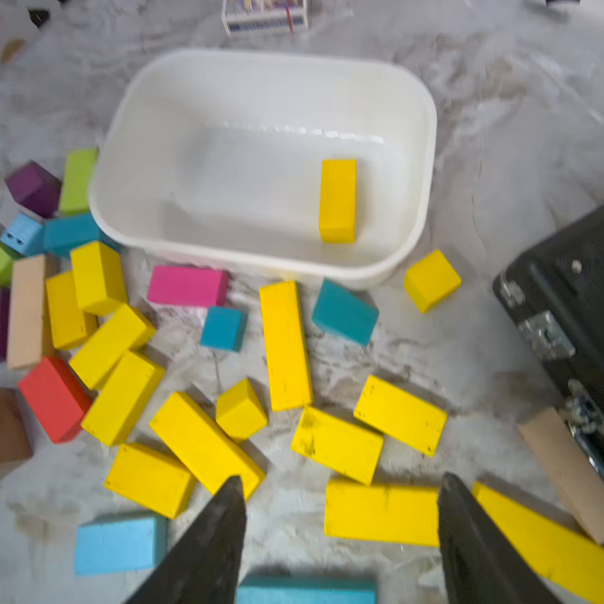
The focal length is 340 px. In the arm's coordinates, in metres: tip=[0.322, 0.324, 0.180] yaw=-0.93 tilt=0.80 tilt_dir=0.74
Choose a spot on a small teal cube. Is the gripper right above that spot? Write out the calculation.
Small teal cube: pixel (223, 332)
Spot straight below the gripper: (363, 453)
Offset right in the picture ≈ -0.110 m
Offset up in the picture ≈ 0.081 m
Picture right, in the arm's axes = (cos(yaw), sin(yaw)) = (cos(-0.93), sin(-0.93)) = (0.598, -0.802)
Picture up, in the arm's axes = (-sin(yaw), cos(yaw)) = (0.802, 0.598)
Move = offset right × picture right + offset up × picture up = -0.110 × (0.598, -0.802) + 0.081 × (0.802, 0.598) = (-0.001, 0.137) m
New position = tip + move = (0.322, 0.324) + (-0.001, 0.137) = (0.321, 0.461) m
Length of the move = √((-0.001)² + 0.137²) = 0.137 m
Lined up (within 0.02 m)? 0.137 ≥ 0.02, so no
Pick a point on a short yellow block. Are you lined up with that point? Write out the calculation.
Short yellow block: pixel (149, 479)
Spot straight below the gripper: (363, 453)
Offset right in the picture ≈ -0.154 m
Offset up in the picture ≈ -0.019 m
Picture right, in the arm's axes = (cos(yaw), sin(yaw)) = (cos(-0.93), sin(-0.93)) = (0.598, -0.802)
Picture up, in the arm's axes = (-sin(yaw), cos(yaw)) = (0.802, 0.598)
Move = offset right × picture right + offset up × picture up = -0.154 × (0.598, -0.802) + (-0.019) × (0.802, 0.598) = (-0.107, 0.112) m
New position = tip + move = (0.322, 0.324) + (-0.107, 0.112) = (0.215, 0.436) m
Length of the move = √((-0.107)² + 0.112²) = 0.155 m
Lined up (within 0.02 m)? 0.155 ≥ 0.02, so no
